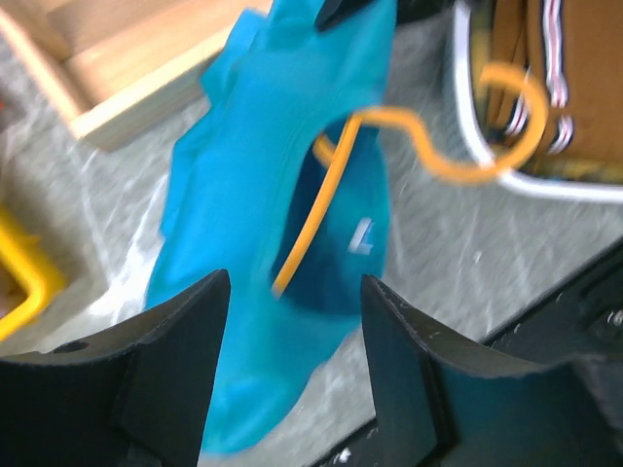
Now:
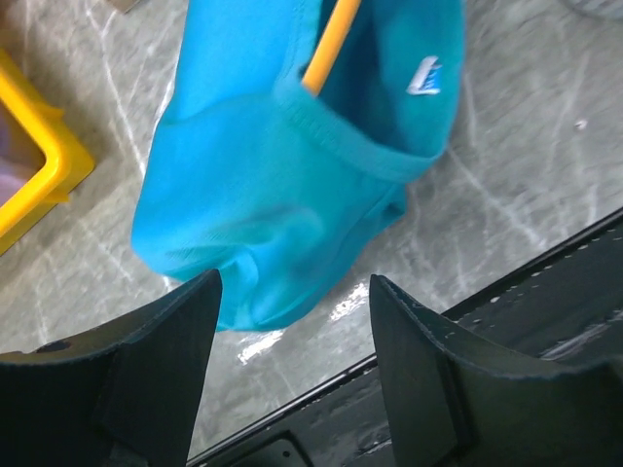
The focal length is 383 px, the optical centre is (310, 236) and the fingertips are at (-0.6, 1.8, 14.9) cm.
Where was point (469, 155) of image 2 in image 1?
[398, 279]
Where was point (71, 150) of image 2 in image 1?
[49, 278]
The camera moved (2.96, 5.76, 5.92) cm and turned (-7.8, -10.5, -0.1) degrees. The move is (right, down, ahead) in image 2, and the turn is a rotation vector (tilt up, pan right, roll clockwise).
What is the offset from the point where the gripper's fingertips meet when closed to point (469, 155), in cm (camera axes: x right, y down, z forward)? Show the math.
Same point in image 1: (398, 279)
Lens distortion: small
Corrected for the turn = (398, 279) rotated by (7.8, 10.5, 0.1) degrees = (475, 228)
Shift in y = 228 − 155 = 73 px
Pixels from centre = 228 − 236 = -8 px
Depth = (focal length × move down − pixels from centre × move ahead) / shift = (383 × 5.76 − (-8) × 5.92) / 73 = (2206.08 − (-47.36)) / 73 = 2253.44 / 73 = 30.9 cm
Right of the camera = (x − centre x) × depth / focal length = (469 − 310) × 30.9 / 383 = 12.8 cm
Down from the camera = (y − centre y) × depth / focal length = (155 − 236) × 30.9 / 383 = -6.5 cm
Offset = (right, down, depth) − fingertips = (12.8, -6.5, 30.9) − (-0.6, 1.8, 14.9) = (13.4, -8.3, 16.0) cm
Would the fingertips close on that exact spot? no
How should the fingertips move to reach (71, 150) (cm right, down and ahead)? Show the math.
Same point in image 1: (49, 278)
Lens distortion: small
Corrected for the turn = (49, 278) rotated by (7.8, 10.5, 0.1) degrees = (142, 224)
Shift in y = 224 − 150 = 74 px
Pixels from centre = 224 − 236 = -12 px
Depth = (focal length × move down − pixels from centre × move ahead) / shift = (383 × 5.76 − (-12) × 5.92) / 74 = (2206.08 − (-71.04)) / 74 = 2277.12 / 74 = 30.8 cm
Right of the camera ≈ -19.5 cm
Down from the camera ≈ -7.0 cm
Offset = (right, down, depth) − fingertips = (-19.5, -7.0, 30.8) − (-0.6, 1.8, 14.9) = (-18.9, -8.8, 15.9) cm
Would the fingertips close on that exact spot? no
